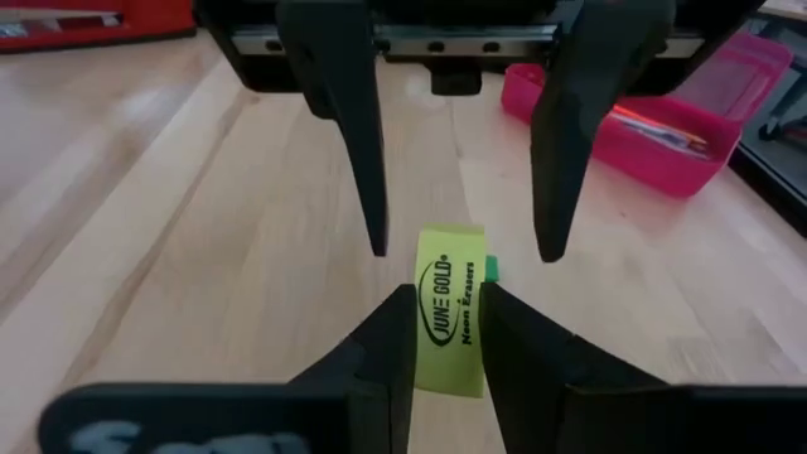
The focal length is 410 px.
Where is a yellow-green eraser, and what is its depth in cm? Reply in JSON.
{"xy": [450, 309], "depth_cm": 10.6}
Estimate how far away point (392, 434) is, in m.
0.064
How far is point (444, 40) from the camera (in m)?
0.144
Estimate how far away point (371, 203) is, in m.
0.124
